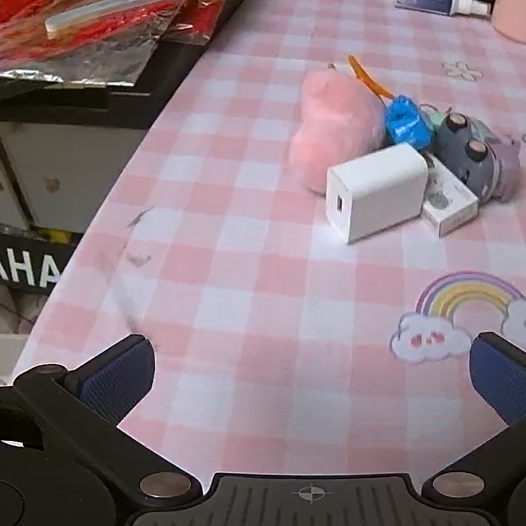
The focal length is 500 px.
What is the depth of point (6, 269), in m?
0.777
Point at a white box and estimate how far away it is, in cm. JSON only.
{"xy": [447, 207], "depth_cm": 29.2}
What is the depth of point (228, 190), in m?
0.316
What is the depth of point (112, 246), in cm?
27.7
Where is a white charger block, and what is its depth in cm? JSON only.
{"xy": [373, 192], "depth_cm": 26.8}
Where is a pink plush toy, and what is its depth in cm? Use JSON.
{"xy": [340, 128], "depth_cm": 29.5}
